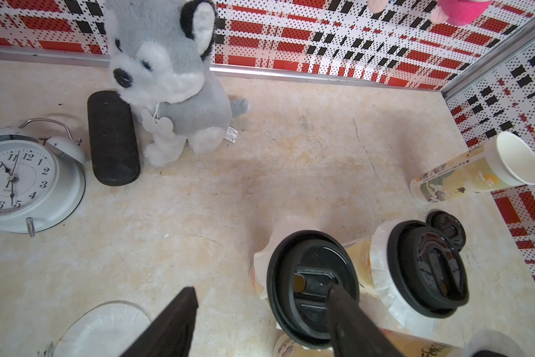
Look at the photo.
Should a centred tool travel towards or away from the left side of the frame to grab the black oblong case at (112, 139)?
towards

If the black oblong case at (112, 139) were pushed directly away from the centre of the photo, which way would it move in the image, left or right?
left

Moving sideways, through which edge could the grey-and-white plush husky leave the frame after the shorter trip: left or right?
left

